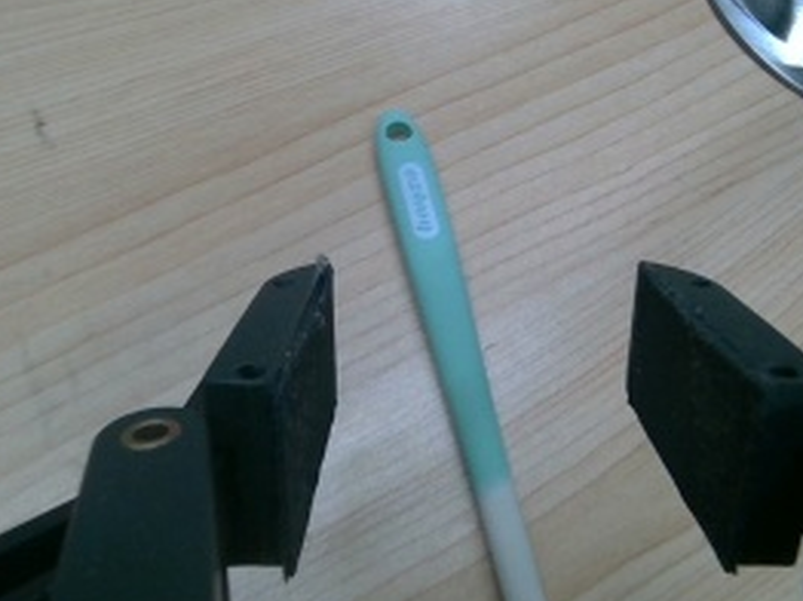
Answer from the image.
Judging by the image, how wide do you think the teal handle seen at (406, 167) is? In millimetres, please. Just the number. -> 13
Camera distance of the teal handle seen at (406, 167)? In millimetres, please. Just the number. -> 185
